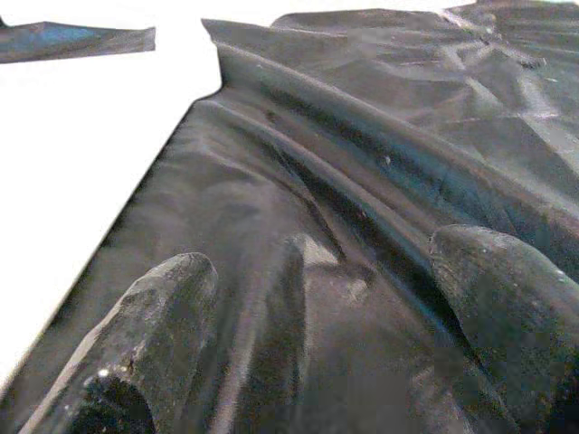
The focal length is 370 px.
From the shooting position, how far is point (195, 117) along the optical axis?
0.197 metres

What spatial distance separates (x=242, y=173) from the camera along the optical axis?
6.62 inches

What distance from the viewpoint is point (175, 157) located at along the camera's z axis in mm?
177

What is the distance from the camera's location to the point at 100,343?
62 mm

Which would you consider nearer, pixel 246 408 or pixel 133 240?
pixel 246 408

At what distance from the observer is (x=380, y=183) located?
6.28 inches

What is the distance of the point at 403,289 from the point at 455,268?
1.26 inches

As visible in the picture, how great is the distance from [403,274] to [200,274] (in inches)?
2.65

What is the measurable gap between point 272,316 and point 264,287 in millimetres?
11

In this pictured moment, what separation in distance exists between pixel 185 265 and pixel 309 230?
69mm

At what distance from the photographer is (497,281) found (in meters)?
0.075

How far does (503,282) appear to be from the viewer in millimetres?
73

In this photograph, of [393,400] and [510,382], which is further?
[393,400]

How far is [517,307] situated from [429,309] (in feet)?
0.129

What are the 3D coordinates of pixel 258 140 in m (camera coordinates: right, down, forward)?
(-0.015, -0.035, 0.177)

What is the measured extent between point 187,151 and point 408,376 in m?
0.142

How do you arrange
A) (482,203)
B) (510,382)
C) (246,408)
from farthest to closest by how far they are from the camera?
(482,203), (246,408), (510,382)

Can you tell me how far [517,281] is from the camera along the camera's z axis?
2.77 inches

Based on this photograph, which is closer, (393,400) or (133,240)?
(393,400)

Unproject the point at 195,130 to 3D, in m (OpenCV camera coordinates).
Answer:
(-0.050, -0.043, 0.193)

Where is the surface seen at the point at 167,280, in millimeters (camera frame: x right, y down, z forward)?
(-27, 15, 80)

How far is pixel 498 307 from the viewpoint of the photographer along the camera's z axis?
0.073 m

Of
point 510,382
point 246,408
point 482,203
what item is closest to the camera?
point 510,382
